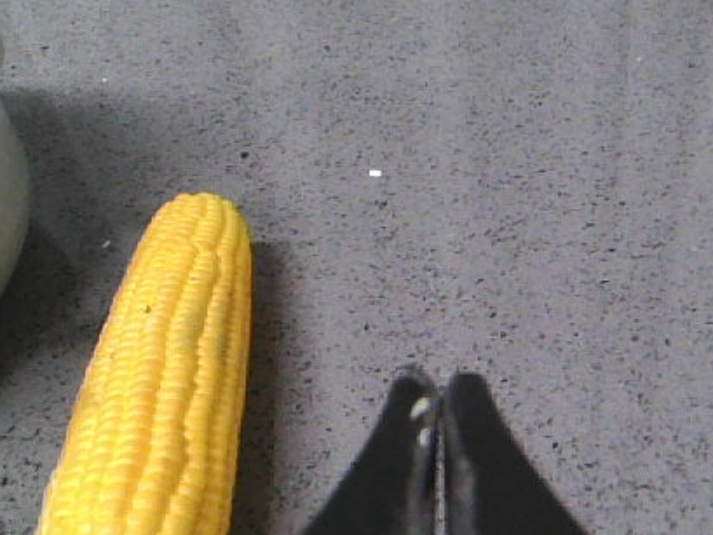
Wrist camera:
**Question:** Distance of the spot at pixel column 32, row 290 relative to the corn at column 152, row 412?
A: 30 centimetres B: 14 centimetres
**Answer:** B

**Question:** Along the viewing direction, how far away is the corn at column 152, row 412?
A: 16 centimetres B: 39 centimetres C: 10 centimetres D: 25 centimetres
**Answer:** D

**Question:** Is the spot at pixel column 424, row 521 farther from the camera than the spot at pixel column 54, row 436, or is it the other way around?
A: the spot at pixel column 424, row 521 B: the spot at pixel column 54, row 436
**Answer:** B

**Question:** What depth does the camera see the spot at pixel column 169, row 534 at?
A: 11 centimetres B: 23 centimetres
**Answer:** B

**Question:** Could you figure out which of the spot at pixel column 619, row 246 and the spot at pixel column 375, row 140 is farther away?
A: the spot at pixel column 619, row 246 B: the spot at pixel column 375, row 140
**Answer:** B

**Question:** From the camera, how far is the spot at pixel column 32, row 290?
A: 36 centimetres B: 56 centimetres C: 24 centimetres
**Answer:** A

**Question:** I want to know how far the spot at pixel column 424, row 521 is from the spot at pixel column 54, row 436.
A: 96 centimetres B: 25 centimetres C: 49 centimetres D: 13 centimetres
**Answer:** B

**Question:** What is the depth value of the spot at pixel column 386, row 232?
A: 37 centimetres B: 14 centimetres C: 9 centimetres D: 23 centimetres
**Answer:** A

